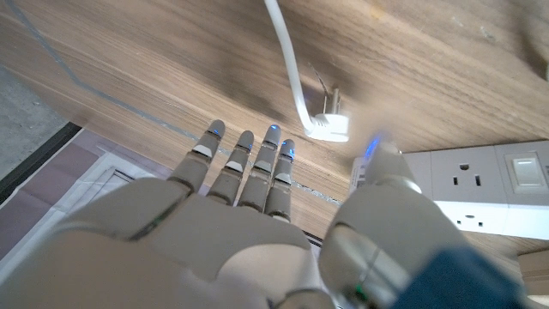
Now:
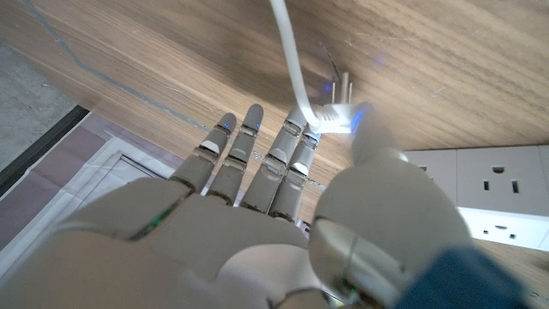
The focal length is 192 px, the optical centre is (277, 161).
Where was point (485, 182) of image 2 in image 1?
[455, 178]
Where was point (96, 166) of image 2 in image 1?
[89, 182]
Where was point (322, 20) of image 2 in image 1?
[309, 45]
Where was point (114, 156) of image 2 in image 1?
[107, 172]
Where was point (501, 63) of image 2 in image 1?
[455, 79]
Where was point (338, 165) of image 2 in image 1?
[329, 170]
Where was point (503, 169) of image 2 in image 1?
[468, 166]
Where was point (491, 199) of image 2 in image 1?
[459, 192]
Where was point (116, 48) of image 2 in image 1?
[117, 68]
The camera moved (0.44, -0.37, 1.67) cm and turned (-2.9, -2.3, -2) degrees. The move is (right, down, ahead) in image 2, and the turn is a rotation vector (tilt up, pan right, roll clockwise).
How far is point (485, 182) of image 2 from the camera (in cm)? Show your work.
In image 1: (455, 178)
Lens distortion: small
Without the rotation = (455, 178) rotated by (2.9, 2.3, 2) degrees = (469, 175)
Disparity in x = 469 − 485 = -16 px
Pixels from centre = 469 − 277 = 192 px
Depth = (focal length × move right − pixels from centre × move ahead) / disparity = (192 × 0.44 − 192 × 1.67) / (-16) = (84.48 − 320.64) / (-16) = -236.16 / (-16) = 14.8 cm
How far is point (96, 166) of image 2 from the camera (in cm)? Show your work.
In image 1: (89, 182)
Lens distortion: small
Without the rotation = (89, 182) rotated by (2.9, 2.3, 2) degrees = (104, 165)
Disparity in x = 104 − 96 = 8 px, too small to triangulate
Depth ≈ 51.4 cm
